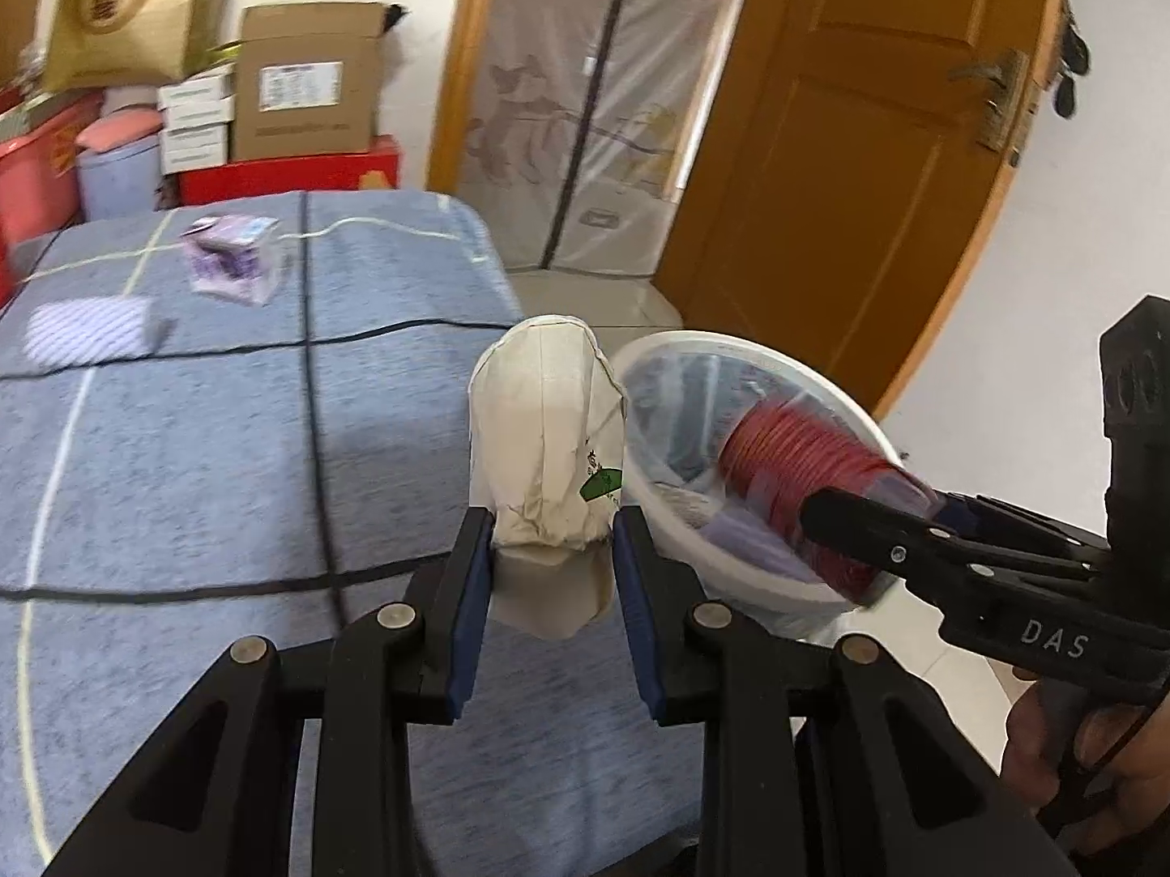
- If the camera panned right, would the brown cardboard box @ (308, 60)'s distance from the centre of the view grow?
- yes
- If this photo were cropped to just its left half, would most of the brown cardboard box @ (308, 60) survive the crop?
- yes
